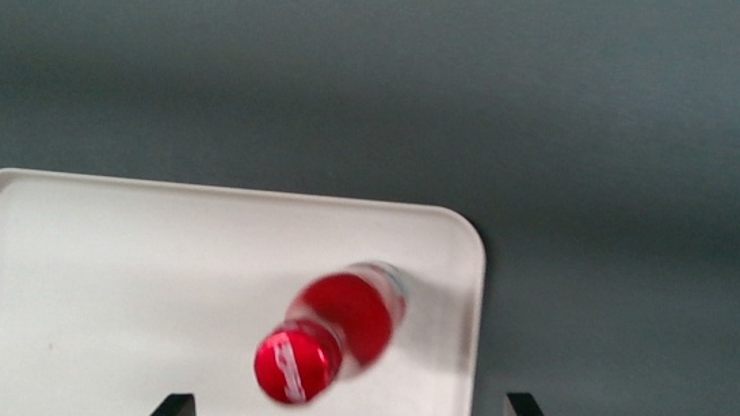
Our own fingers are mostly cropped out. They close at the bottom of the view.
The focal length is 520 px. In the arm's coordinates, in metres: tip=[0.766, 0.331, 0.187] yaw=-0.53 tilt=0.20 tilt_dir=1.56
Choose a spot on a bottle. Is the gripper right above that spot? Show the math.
Bottle: pixel (342, 319)
Where the gripper would land: (377, 348)
Gap right in the picture ≈ -0.013 m
Gap up in the picture ≈ 0.016 m
Picture right, in the arm's axes = (cos(yaw), sin(yaw)) = (cos(-0.53), sin(-0.53)) = (0.863, -0.506)
Picture up, in the arm's axes = (-sin(yaw), cos(yaw)) = (0.506, 0.863)
Move = gap right × picture right + gap up × picture up = -0.013 × (0.863, -0.506) + 0.016 × (0.506, 0.863) = (-0.003, 0.020) m
Goal = tip + move = (0.766, 0.331) + (-0.003, 0.020) = (0.763, 0.351) m
Distance to move = √((-0.003)² + 0.020²) = 0.02022 m
Lined up (within 0.02 m)? 0.02022 ≥ 0.02, so no
